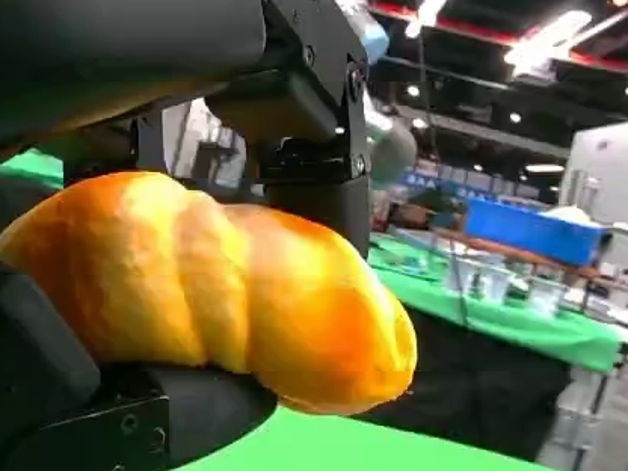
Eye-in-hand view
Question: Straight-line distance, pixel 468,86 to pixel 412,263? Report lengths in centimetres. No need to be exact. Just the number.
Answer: 538

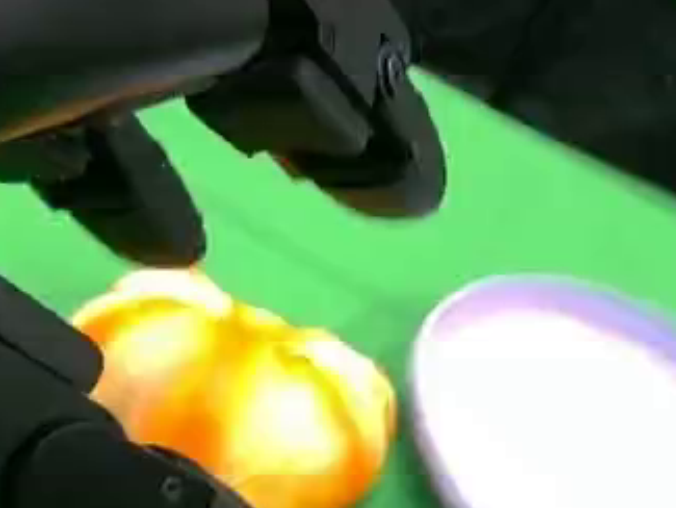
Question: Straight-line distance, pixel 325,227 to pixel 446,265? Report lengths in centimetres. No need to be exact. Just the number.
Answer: 6

